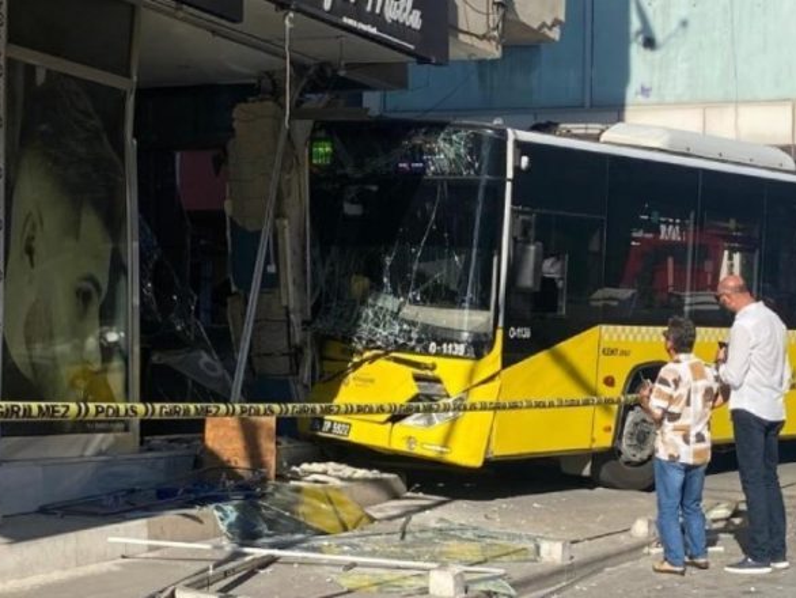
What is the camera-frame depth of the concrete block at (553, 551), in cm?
871.9
